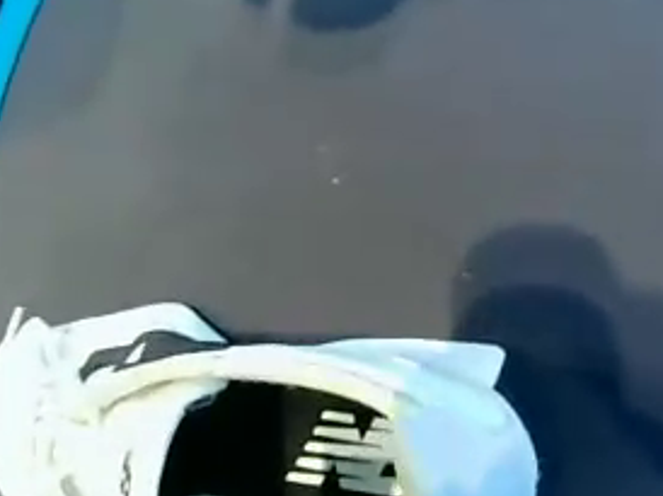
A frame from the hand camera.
In this image, the depth of point (465, 32) is roughly 23.8 cm.
Point (427, 352) is at a depth of 18.8 cm.
The camera is separated from the insole seen at (330, 456) by 17.4 cm.
Point (281, 172) sits 25.2 cm from the camera.
